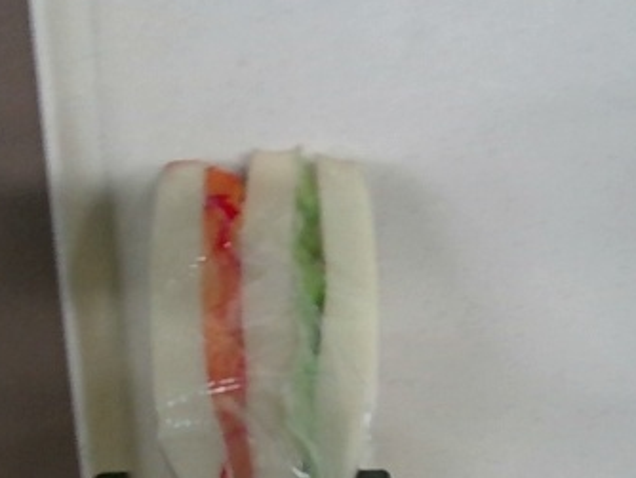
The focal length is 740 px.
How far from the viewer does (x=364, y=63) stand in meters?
0.191

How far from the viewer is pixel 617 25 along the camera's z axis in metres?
0.189

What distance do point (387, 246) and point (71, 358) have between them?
90 millimetres

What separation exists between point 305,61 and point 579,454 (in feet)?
0.435

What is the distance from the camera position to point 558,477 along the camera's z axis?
20.6 centimetres

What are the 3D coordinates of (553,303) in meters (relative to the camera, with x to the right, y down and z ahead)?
(0.064, 0.018, 0.199)

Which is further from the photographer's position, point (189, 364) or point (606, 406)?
point (606, 406)

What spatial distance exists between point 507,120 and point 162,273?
9.8cm

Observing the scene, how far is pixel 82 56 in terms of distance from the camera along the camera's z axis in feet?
0.627

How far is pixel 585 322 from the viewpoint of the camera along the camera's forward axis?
0.655 feet

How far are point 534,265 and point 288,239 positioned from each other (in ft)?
0.255

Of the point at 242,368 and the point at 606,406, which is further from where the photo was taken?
the point at 606,406

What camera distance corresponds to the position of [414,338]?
0.201 m

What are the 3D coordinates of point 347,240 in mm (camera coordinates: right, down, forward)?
(7, 0, 161)

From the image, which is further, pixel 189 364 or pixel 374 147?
pixel 374 147

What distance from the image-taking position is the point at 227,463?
0.443ft

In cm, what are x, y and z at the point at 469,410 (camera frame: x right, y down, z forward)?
(4.2, 4.8, 20.3)

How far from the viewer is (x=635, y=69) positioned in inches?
7.49

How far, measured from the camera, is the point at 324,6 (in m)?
0.189

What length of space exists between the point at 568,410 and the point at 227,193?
0.115 meters

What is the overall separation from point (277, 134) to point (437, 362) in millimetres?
75
